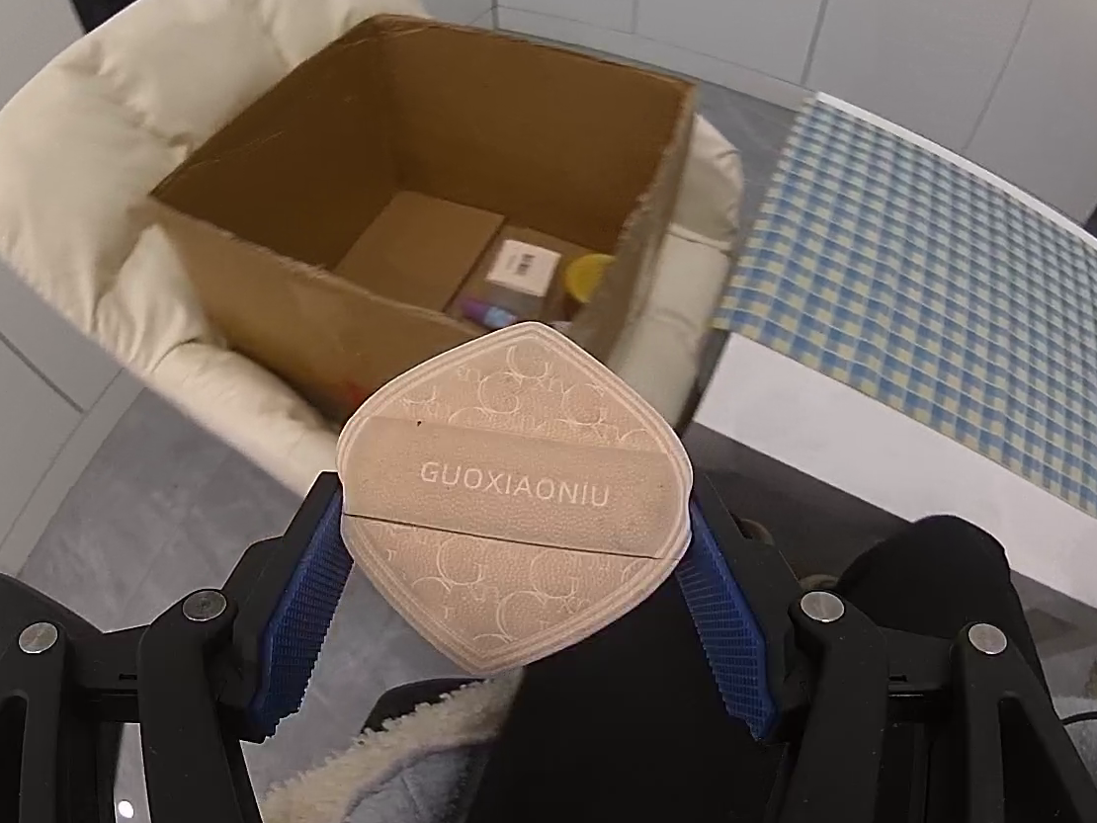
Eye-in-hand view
Is the tan diamond-shaped case @ column 513, row 500's width bigger than 1.6 inches? Write 1 for yes and 0 for no.
Answer: 1
Nearer to camera: the tan diamond-shaped case @ column 513, row 500, or the cream armchair @ column 156, row 88?
Answer: the tan diamond-shaped case
What's the depth of the open cardboard box @ column 277, row 267 in this frame, in inches?
Answer: 12.6 inches
